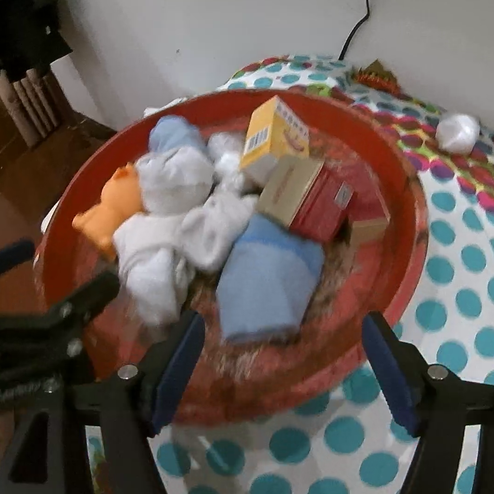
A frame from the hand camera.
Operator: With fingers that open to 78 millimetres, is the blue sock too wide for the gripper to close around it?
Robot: Nope
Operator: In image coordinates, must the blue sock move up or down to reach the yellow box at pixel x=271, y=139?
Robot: Up
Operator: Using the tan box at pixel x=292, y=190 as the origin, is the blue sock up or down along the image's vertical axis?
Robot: Down
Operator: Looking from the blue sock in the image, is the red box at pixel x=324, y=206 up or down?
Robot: Up
